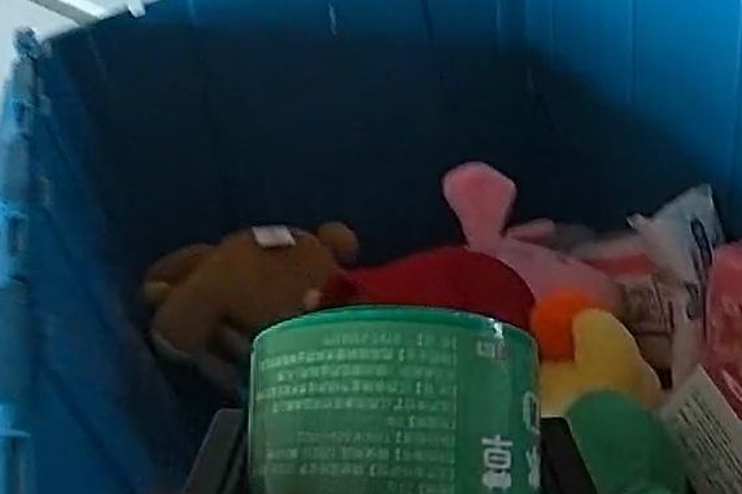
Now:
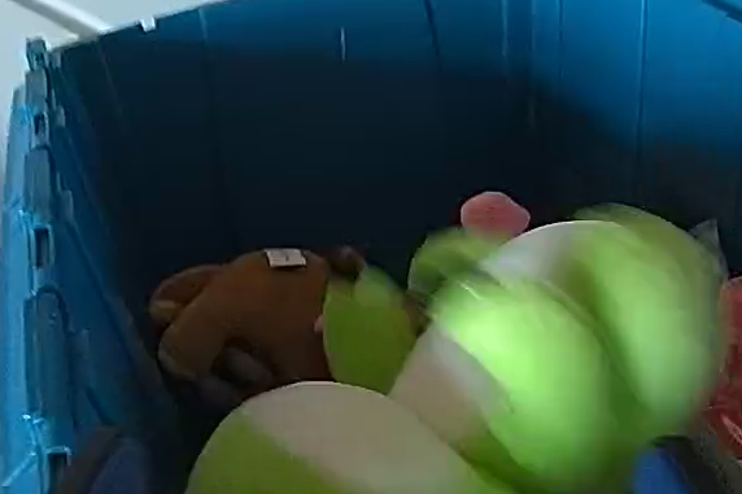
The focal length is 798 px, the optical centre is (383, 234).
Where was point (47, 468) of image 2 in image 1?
[6, 451]
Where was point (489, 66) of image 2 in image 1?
[483, 37]
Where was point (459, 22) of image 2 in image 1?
out of view
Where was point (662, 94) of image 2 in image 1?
[653, 59]
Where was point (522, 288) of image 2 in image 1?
moved
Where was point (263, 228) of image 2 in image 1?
[262, 206]
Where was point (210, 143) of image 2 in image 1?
[204, 124]
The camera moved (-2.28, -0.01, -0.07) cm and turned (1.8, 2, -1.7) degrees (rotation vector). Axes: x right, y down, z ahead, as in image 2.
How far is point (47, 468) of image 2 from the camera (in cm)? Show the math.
Same point in image 1: (6, 451)
Lens distortion: too large to triangulate
Depth ≈ 17.9 cm
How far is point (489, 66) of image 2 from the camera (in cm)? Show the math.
Same point in image 1: (483, 37)
Lens distortion: small
With the camera's turn undone = (483, 37) rotated by (-1.8, -2, 1.7) degrees = (460, 67)
Disparity in x = 460 − 489 = -29 px
Pixels from centre = 460 − 383 = 77 px
Depth = (focal length × move right − pixels from centre × move ahead) / disparity = (798 × (-2.28) − 77 × (-0.07)) / (-29) = (-1819.44 − (-5.39)) / (-29) = -1814.05 / (-29) = 62.6 cm
